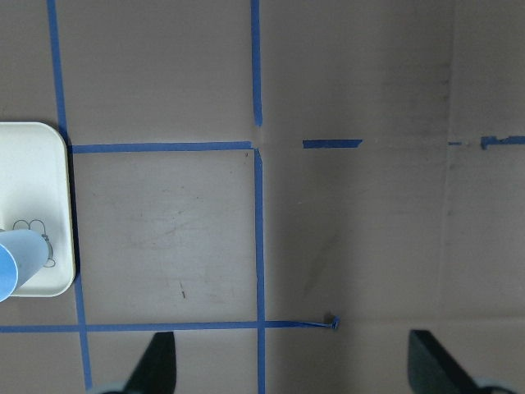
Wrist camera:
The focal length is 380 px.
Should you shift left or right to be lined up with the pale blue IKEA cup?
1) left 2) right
1
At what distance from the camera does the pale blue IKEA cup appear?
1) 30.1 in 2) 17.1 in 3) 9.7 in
2
